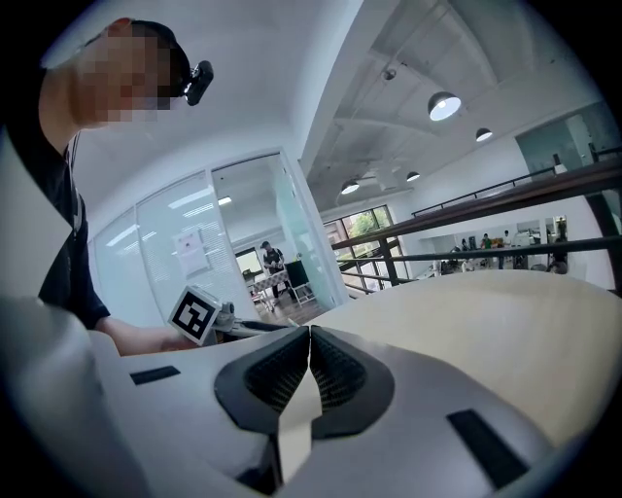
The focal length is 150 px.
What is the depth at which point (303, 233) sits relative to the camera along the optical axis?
1.86 m

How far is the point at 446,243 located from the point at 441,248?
34.5cm

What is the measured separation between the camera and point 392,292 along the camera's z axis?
0.53 metres

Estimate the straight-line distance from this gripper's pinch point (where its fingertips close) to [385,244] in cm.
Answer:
107.0

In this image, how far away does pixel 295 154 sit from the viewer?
63.85 inches

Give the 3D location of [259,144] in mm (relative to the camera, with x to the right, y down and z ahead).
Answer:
(-637, -1292, 1524)

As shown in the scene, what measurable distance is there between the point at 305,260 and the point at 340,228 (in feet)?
11.76

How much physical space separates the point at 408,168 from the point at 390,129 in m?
2.90

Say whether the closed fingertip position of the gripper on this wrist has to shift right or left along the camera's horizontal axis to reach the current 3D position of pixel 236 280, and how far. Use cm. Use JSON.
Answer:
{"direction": "left", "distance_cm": 77.0}

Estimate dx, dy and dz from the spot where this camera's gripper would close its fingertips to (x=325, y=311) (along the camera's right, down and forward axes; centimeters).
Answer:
(22.0, 95.3, 217.5)

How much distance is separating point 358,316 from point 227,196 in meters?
3.68

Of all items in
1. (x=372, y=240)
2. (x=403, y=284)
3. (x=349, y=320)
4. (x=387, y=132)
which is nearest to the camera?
(x=349, y=320)

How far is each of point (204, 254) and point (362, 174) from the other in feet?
13.34

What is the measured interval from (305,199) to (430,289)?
1.47 metres

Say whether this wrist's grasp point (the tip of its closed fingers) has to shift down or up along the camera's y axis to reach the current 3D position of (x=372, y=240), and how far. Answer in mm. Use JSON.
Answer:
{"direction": "up", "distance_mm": 124}

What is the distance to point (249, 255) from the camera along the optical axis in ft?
14.08

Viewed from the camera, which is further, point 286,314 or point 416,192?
point 416,192

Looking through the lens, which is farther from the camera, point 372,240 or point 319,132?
point 319,132

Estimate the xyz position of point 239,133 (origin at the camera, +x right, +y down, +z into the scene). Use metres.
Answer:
(-0.917, -1.472, 1.467)

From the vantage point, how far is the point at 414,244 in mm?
5663

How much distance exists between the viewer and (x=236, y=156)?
1.45m

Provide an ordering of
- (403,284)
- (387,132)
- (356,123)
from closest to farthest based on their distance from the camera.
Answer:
(403,284) < (356,123) < (387,132)

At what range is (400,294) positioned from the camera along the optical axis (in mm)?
482

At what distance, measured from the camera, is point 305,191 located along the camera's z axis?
162.3 cm

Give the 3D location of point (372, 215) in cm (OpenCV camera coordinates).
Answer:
(252.4, -142.9, 577.7)

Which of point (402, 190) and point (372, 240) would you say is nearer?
point (372, 240)

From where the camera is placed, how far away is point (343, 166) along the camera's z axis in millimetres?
4230
